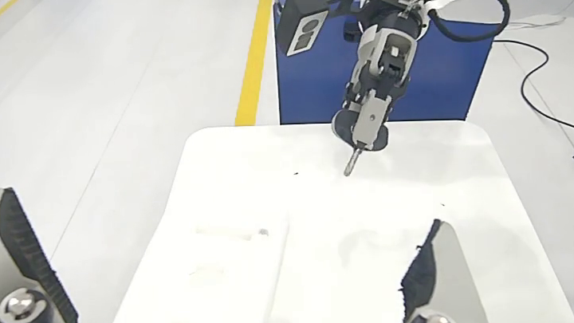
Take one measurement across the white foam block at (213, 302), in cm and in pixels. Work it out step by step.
Real size ≈ 20.2 cm
Opposite edges: (130, 284), (268, 314)
Size in pixels = √((268 − 130)² + (314 − 284)²) = 141 px
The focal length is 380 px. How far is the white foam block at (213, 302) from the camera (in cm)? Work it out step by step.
Depth = focal length × real size / size in pixels = 380 × 20.2 / 141 = 54.4 cm
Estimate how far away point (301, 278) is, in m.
0.569
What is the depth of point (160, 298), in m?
0.538
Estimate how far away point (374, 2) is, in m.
0.390
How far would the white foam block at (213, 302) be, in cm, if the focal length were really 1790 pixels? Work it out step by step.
Depth = focal length × real size / size in pixels = 1790 × 20.2 / 141 = 256.4 cm
